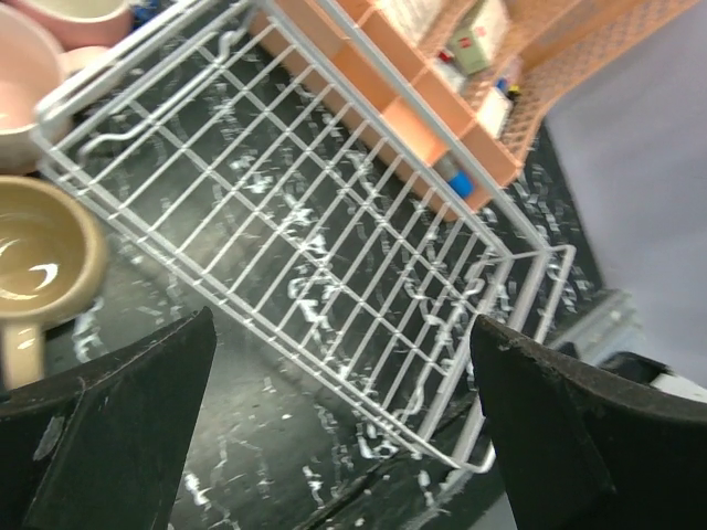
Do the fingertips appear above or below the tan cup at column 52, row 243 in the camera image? In the camera image, the fingertips are below the tan cup at column 52, row 243.
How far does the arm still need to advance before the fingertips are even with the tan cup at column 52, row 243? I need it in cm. 13.9 cm more.
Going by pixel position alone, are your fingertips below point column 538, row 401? No.
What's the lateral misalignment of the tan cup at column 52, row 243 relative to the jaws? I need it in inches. 8.7 in left.
